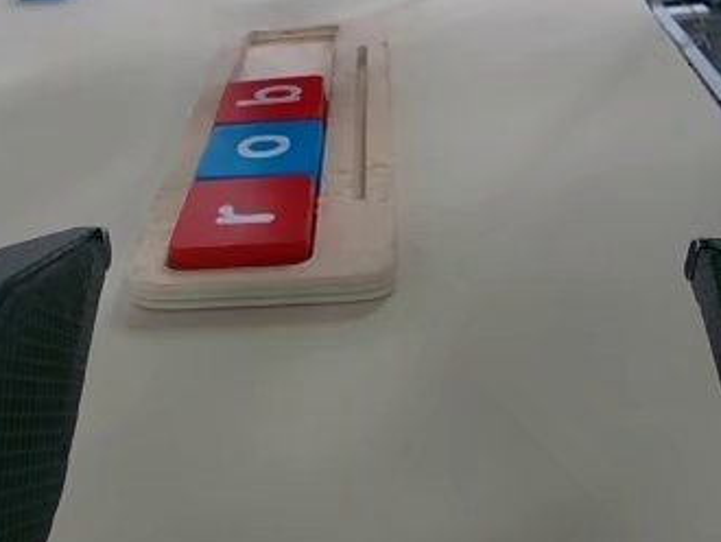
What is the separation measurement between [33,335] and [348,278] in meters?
0.107

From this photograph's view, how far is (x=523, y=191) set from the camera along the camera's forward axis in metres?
0.217

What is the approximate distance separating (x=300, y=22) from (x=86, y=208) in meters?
0.136

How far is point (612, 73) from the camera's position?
0.272 metres

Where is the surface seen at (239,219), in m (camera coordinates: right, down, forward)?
(-0.028, -0.012, 0.194)

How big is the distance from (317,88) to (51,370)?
0.184m

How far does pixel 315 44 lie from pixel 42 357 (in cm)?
23.3

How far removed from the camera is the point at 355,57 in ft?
0.926

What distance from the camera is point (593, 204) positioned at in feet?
0.688

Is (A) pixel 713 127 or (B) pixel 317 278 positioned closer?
(B) pixel 317 278

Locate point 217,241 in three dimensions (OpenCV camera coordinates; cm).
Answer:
(-3.1, -0.7, 18.7)

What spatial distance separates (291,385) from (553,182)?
9.4 centimetres

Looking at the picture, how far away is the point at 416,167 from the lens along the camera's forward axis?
23.3 centimetres

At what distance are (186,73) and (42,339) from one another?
23.5 cm

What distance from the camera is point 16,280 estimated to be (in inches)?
3.01

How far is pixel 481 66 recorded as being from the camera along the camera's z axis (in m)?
0.285

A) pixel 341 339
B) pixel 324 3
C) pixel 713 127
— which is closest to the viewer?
pixel 341 339

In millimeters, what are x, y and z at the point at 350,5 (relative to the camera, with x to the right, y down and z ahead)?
(-4, -107, 340)

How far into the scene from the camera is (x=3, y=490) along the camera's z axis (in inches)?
2.80

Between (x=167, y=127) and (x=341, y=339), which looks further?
(x=167, y=127)

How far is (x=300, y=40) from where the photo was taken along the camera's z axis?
0.301 meters

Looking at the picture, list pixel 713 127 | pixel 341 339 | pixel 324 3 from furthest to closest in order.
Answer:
1. pixel 324 3
2. pixel 713 127
3. pixel 341 339
